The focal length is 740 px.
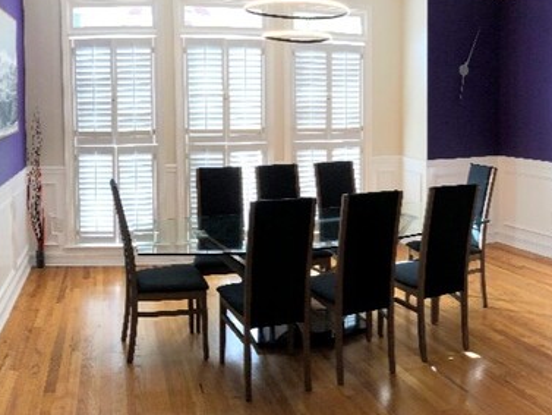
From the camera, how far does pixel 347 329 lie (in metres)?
4.70

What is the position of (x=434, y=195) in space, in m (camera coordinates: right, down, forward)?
(0.87, -0.06, 4.06)

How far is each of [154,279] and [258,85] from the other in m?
2.93

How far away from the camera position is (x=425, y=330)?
4531 millimetres

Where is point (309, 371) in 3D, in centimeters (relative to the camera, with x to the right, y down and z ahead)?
(17, 84, 378)

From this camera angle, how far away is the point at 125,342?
4576mm

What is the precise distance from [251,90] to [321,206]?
172 cm

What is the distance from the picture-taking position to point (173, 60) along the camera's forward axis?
6.53 m

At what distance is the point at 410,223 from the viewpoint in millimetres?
4771

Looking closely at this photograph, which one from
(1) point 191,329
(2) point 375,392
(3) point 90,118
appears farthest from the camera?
(3) point 90,118

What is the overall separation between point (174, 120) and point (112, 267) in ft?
4.62

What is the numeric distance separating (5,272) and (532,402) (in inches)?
138

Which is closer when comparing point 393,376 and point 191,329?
point 393,376

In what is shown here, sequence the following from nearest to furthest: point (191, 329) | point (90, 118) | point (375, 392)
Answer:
point (375, 392)
point (191, 329)
point (90, 118)

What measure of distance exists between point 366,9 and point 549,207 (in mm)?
2538

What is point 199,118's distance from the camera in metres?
6.65

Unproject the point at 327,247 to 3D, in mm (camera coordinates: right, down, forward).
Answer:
(289, 222, 4154)

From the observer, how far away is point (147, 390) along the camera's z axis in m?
3.85

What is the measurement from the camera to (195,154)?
6.68 metres

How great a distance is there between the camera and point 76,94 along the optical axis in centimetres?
651

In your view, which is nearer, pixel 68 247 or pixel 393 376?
pixel 393 376

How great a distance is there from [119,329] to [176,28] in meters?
2.85
